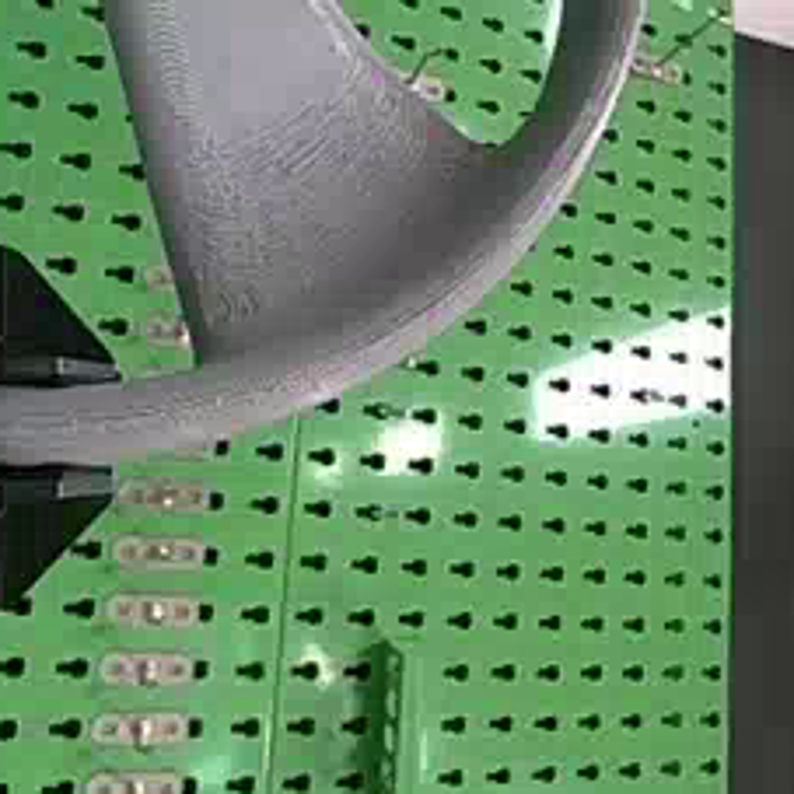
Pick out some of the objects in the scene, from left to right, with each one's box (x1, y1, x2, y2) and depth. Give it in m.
small metal bracket: [91, 714, 192, 749]; 0.621 m
small metal bracket: [101, 651, 196, 689]; 0.632 m
small metal bracket: [108, 595, 203, 630]; 0.636 m
small metal bracket: [112, 535, 206, 570]; 0.643 m
small metal bracket: [119, 479, 210, 514]; 0.659 m
small metal bracket: [630, 56, 686, 84]; 0.870 m

